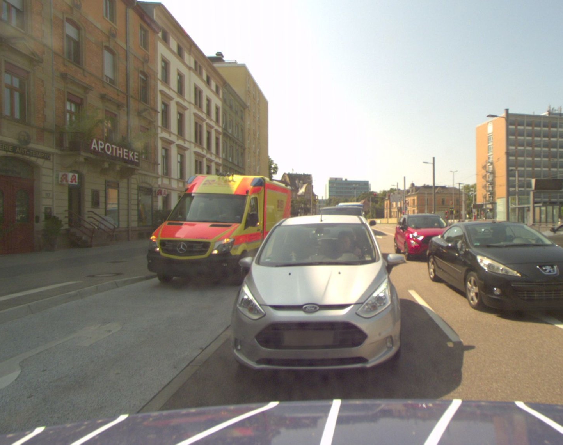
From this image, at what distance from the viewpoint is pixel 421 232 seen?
11.3 meters

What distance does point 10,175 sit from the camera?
16493mm

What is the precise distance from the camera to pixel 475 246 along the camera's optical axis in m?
6.35

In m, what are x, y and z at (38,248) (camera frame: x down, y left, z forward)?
(1.12, 10.28, 17.45)

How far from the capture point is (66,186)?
19.0 m

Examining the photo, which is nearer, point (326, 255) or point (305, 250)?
point (305, 250)

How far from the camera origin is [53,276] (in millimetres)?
10939

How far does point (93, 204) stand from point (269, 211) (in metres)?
14.2

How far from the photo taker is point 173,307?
274 inches

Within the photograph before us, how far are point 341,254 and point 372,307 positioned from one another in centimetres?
167

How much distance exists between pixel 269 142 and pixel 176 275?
59.1 metres

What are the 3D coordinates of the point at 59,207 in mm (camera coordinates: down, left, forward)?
(-703, 10075, 18638)

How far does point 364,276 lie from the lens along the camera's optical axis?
3.74m

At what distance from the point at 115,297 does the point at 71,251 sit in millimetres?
12091

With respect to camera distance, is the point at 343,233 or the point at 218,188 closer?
the point at 343,233

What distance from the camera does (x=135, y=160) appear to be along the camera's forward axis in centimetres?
2258

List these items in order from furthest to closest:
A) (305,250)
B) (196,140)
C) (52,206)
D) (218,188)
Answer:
(196,140) → (52,206) → (218,188) → (305,250)

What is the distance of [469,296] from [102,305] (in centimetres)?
654

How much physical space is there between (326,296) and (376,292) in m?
0.51

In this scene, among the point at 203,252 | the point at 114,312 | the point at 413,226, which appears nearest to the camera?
the point at 114,312

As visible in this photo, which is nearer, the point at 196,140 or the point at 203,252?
the point at 203,252

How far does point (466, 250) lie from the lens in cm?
575

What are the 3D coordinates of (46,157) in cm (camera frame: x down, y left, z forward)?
(-288, 1007, 1765)
